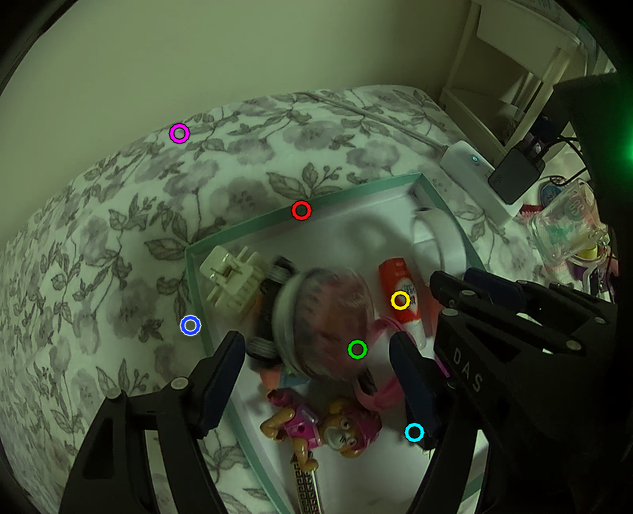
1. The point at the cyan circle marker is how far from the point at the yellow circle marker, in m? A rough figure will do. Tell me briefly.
About 0.10 metres apart.
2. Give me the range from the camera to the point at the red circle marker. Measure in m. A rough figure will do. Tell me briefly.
I'd say 0.20 metres.
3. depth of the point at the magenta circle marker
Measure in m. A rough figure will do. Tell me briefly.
The point at the magenta circle marker sits about 0.27 metres away.
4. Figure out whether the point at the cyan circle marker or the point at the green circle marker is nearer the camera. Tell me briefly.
That's the point at the green circle marker.
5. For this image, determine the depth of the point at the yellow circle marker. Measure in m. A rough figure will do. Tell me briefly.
It's about 0.17 metres away.
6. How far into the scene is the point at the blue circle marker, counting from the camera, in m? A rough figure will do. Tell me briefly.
I'd estimate 0.18 metres.
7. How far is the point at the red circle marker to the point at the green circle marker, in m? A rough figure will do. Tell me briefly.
It's about 0.13 metres.
